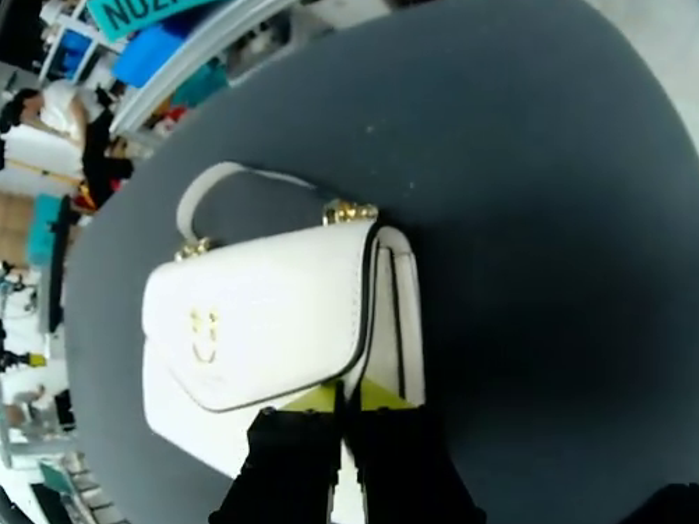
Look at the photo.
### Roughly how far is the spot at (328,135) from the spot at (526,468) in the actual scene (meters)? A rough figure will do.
0.25 meters

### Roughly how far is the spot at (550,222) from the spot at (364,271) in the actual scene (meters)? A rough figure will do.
0.10 meters

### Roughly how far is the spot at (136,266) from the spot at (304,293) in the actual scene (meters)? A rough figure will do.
0.32 meters

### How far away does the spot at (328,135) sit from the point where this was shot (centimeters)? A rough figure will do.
20 centimeters

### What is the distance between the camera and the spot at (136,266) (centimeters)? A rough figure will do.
31 centimeters

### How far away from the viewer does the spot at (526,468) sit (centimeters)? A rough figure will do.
11 centimeters

